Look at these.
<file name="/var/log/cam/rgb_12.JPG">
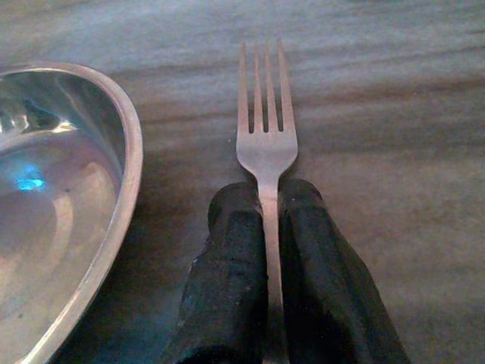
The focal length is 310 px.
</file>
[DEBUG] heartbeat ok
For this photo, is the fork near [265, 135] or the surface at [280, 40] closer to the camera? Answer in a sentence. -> Of the fork near [265, 135] and the surface at [280, 40], the shallower in depth is the fork near [265, 135].
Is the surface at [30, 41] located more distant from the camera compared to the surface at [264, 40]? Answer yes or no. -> Yes.
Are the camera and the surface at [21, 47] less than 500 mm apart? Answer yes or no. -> Yes.
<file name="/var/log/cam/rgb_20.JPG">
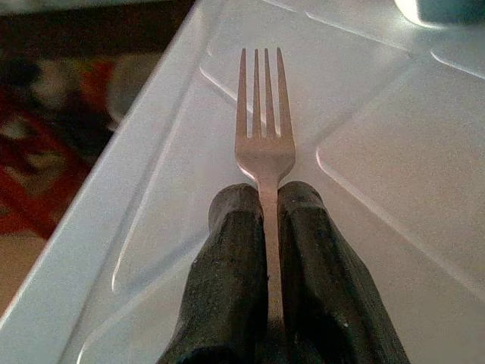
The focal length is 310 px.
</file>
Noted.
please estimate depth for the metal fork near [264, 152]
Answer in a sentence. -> The distance between the lens and the metal fork near [264, 152] is 119 mm.
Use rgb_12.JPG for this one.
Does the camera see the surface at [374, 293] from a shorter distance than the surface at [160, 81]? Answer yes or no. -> Yes.
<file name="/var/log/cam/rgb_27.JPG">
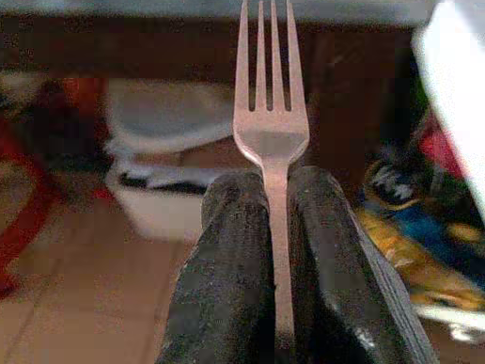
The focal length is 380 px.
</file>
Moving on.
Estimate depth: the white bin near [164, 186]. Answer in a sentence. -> The white bin near [164, 186] appears at a camera distance of 762 mm.
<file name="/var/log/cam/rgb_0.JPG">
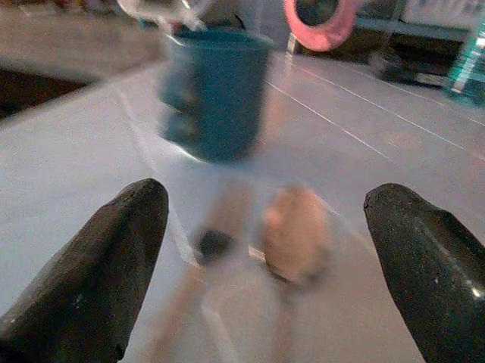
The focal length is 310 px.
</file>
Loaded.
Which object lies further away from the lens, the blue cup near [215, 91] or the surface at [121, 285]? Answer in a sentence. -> Comparing the surface at [121, 285] and the blue cup near [215, 91], the more distant object is the blue cup near [215, 91].
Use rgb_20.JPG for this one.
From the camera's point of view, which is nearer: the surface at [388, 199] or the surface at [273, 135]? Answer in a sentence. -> Looking at the surface at [388, 199] and the surface at [273, 135], what sits nearer the lens is the surface at [388, 199].
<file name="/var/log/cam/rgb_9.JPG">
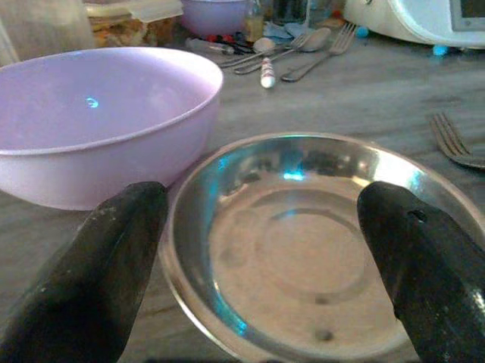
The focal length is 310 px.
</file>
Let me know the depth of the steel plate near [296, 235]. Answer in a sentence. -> The distance from the camera to the steel plate near [296, 235] is 163 mm.
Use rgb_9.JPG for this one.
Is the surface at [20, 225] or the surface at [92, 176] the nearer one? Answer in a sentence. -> Out of the surface at [20, 225] and the surface at [92, 176], closest to the camera is the surface at [92, 176].
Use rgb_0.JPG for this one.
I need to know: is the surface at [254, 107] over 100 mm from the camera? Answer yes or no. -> Yes.
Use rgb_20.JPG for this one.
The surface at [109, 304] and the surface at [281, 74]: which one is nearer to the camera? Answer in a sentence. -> Of the surface at [109, 304] and the surface at [281, 74], the one in front from the camera's view is the surface at [109, 304].
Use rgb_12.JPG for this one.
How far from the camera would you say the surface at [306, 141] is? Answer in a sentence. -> The camera sees the surface at [306, 141] at a depth of 112 mm.
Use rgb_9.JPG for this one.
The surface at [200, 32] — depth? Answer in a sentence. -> Measured from the camera, the surface at [200, 32] is 458 mm away.
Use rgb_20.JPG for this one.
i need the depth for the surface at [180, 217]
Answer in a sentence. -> The surface at [180, 217] sits 106 mm from the camera.
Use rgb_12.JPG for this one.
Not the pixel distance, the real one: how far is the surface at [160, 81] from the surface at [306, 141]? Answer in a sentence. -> A string stretched from the surface at [160, 81] to the surface at [306, 141] would measure 77 mm.
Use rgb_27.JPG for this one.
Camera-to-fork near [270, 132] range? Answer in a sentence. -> The fork near [270, 132] appears at a camera distance of 111 mm.
